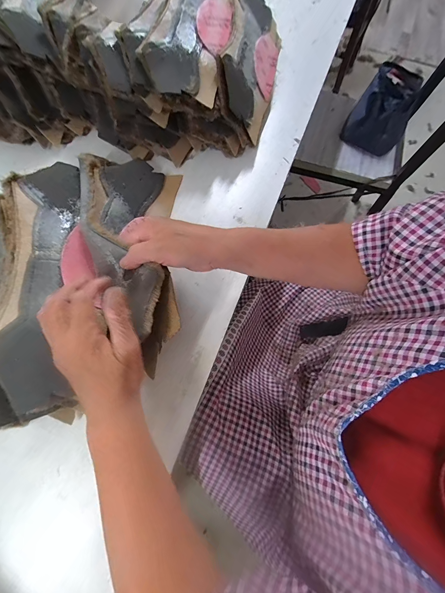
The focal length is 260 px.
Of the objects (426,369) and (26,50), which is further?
(26,50)

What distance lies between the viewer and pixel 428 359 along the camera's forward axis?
21.5 cm

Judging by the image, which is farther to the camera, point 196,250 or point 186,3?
point 186,3

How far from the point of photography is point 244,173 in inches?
18.08

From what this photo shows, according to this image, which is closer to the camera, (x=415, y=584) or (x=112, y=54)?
(x=415, y=584)

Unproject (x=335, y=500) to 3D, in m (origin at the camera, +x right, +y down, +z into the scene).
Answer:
(0.096, 0.175, 0.225)

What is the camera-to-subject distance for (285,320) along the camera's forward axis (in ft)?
1.91

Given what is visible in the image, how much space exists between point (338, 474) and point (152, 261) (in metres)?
0.27

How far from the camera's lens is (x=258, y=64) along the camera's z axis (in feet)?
1.57

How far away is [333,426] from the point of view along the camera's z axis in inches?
9.41

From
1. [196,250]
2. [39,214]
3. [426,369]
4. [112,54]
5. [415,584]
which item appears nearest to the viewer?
[415,584]

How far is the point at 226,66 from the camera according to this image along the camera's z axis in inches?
16.03

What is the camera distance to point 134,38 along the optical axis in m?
0.39

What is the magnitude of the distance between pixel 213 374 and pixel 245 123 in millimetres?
405

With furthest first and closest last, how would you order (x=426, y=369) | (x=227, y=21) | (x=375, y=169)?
(x=375, y=169) > (x=227, y=21) > (x=426, y=369)

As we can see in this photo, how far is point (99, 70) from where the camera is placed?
0.39 meters

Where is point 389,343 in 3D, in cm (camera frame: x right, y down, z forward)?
(16.2, 4.5, 25.5)

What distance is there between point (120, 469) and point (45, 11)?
0.62 metres

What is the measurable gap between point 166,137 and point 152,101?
0.05 metres

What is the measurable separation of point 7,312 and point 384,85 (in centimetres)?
107.3

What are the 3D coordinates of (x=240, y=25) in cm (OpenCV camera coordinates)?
(3.2, -47.3, 46.0)

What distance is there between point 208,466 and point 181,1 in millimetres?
699

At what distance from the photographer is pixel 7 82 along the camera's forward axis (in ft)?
1.37
